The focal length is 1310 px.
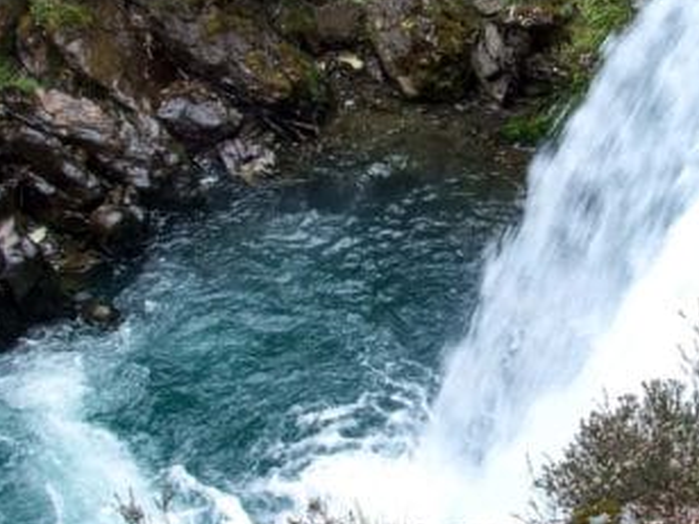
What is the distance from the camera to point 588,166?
30.4 ft

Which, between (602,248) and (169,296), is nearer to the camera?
(602,248)

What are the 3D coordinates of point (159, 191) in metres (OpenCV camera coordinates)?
(-1.56, -0.59, 11.26)

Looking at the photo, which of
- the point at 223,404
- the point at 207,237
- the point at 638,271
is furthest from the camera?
the point at 207,237

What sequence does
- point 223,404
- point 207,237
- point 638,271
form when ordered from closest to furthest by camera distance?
point 638,271 < point 223,404 < point 207,237

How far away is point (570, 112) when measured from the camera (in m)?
10.5

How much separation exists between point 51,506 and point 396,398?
2336 millimetres

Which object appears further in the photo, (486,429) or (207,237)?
(207,237)

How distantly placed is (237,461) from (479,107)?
4368 mm

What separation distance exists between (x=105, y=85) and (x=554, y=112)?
3.84 metres

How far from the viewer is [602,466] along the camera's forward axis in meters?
5.16

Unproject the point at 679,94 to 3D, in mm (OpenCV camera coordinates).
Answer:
(2221, -1134, 8611)

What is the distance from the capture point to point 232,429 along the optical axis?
30.1 feet

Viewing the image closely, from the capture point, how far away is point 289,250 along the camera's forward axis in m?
10.8

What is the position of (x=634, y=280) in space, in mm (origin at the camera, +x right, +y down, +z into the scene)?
(1752, 114, 7932)

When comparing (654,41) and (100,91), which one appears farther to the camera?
(100,91)

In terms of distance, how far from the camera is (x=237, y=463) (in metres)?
8.88

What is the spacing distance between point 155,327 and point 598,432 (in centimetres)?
560

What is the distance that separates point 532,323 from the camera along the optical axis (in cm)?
889

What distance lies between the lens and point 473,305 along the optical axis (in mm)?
9840

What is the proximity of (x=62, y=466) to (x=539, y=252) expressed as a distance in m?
3.55

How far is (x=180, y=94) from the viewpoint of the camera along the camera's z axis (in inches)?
460

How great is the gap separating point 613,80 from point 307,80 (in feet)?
10.7
